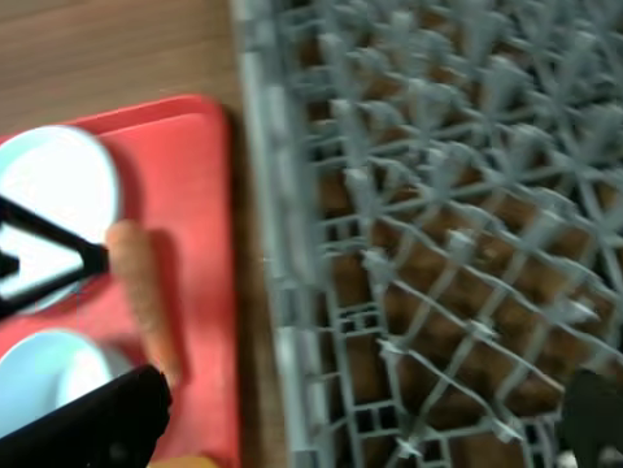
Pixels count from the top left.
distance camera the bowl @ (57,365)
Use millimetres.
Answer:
358 millimeters
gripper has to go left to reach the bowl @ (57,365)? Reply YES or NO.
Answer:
YES
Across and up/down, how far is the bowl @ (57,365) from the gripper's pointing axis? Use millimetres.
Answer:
264 millimeters to the left, 181 millimeters down
